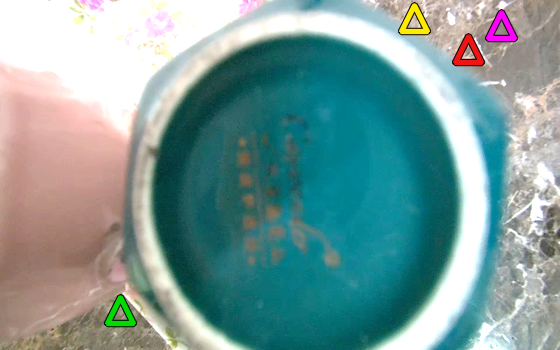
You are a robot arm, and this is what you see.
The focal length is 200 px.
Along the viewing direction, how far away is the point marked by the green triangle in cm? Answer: Roughly 13.7 cm.
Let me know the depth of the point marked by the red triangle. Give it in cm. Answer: Roughly 16.6 cm.
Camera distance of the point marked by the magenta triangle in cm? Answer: Roughly 16.9 cm.
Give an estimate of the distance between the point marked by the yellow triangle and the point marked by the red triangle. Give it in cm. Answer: Roughly 5.1 cm.
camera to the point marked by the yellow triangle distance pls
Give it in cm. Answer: Roughly 16.8 cm.
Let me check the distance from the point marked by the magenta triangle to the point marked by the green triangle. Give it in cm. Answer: Roughly 37.1 cm.
